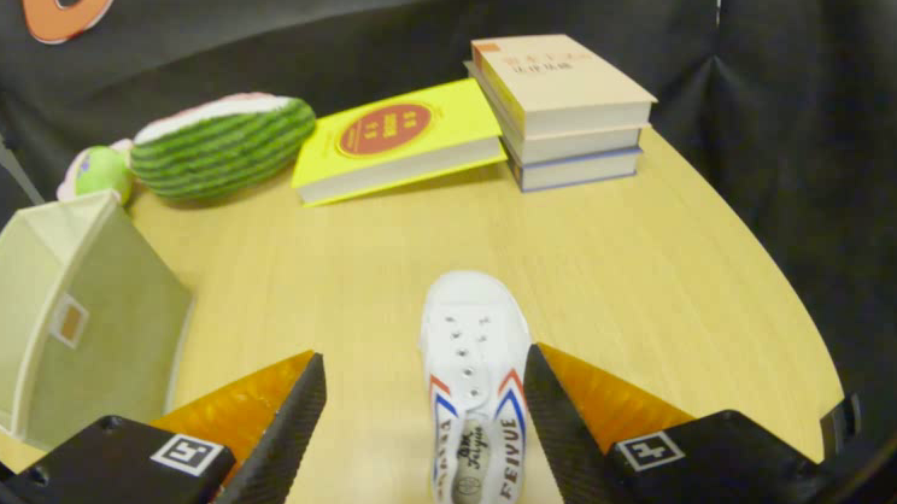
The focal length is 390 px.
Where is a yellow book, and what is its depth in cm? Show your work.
Position in the image: (418, 135)
Opposite edges: (296, 165), (494, 117)
Apparent size = sqrt((494 - 296)^2 + (165 - 117)^2) = 204 px
Real size: about 26.2 cm
Distance = focal length * real size / apparent size = 390 * 26.2 / 204 = 50.1 cm
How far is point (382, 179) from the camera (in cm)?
45.8
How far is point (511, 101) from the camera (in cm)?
42.3
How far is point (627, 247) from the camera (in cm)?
37.4
